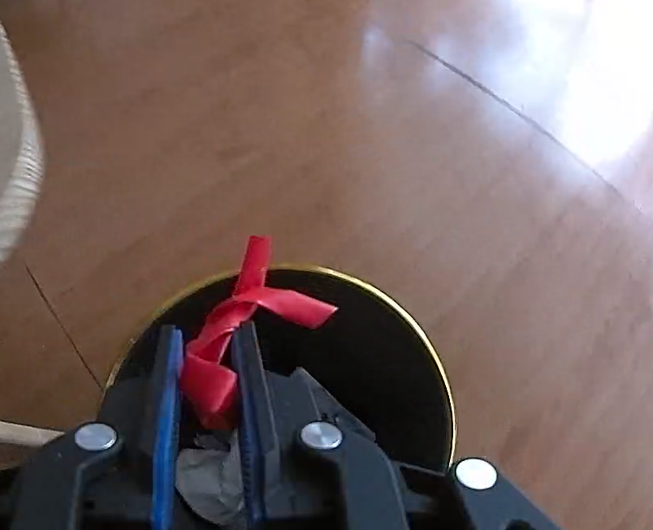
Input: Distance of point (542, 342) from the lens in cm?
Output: ~63.4 cm
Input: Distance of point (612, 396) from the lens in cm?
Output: ~60.0 cm
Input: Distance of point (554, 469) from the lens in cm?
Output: ~55.3 cm
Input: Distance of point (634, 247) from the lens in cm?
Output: ~71.6 cm
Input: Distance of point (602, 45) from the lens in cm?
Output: ~98.5 cm
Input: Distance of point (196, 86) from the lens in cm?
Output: ~83.1 cm
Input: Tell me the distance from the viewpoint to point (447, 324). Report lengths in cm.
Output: ~63.9 cm
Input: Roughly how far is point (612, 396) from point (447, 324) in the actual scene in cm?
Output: ~27.7 cm
